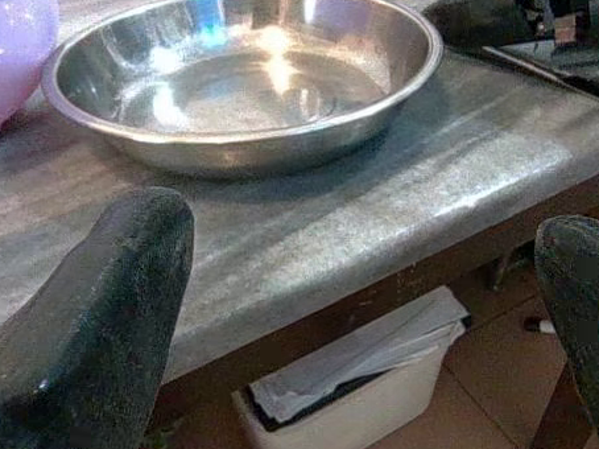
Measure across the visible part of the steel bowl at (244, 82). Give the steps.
Real size ~ 14.0 cm
Opposite edges: (49, 100), (436, 65)
Size in the image = sqrt((436 - 49)**2 + (100 - 65)**2) = 389 px
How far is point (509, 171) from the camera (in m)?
0.195
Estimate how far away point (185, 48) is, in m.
0.256
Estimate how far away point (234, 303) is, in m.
0.151
